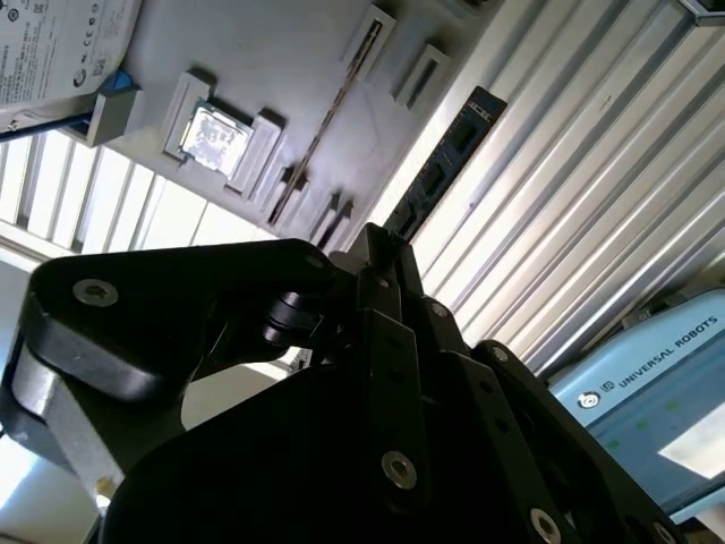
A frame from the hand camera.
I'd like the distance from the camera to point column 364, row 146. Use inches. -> It's about 11.3 inches away.
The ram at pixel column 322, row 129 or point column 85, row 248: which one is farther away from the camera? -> Point column 85, row 248 is the more distant one.
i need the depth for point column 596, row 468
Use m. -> 0.086 metres.
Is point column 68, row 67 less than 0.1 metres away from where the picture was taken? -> nope
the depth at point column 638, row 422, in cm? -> Roughly 35.8 centimetres from the viewpoint.
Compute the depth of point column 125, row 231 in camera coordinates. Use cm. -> About 32.8 centimetres.
